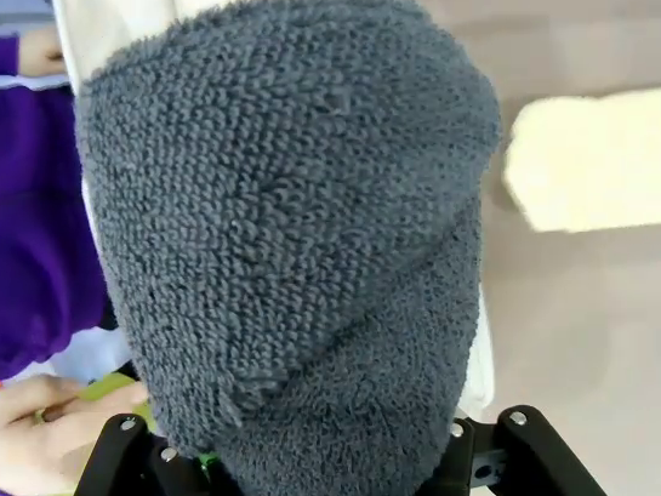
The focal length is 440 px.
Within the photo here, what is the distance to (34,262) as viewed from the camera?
1.364 feet

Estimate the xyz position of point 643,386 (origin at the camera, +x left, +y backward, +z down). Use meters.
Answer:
(-0.249, -0.274, 0.108)

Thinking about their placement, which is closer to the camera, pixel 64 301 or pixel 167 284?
pixel 167 284

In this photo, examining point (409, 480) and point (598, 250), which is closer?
point (409, 480)

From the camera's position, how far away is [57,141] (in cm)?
46.4

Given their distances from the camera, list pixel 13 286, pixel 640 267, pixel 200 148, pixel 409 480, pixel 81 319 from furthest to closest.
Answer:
pixel 81 319 → pixel 13 286 → pixel 640 267 → pixel 409 480 → pixel 200 148

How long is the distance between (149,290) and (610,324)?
318mm

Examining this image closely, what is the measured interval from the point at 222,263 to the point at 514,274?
0.909 feet

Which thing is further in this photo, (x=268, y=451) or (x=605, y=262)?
(x=605, y=262)

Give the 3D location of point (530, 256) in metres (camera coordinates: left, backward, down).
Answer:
(-0.142, -0.289, 0.005)

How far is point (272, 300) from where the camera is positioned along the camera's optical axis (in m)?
0.069

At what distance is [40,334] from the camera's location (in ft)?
1.394

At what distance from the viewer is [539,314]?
299 millimetres

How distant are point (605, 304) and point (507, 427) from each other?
229mm

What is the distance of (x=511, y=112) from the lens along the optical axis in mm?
265

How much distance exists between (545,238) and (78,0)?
390mm

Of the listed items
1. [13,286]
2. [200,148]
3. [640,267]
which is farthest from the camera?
[13,286]

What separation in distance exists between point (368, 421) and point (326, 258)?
33 millimetres

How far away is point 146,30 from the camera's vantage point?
0.311 m

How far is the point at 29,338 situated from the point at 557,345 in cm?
53.2

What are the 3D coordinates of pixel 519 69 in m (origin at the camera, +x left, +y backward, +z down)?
(-0.123, -0.253, -0.117)

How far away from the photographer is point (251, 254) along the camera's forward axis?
6.6cm

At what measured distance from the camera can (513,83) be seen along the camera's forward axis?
0.845ft
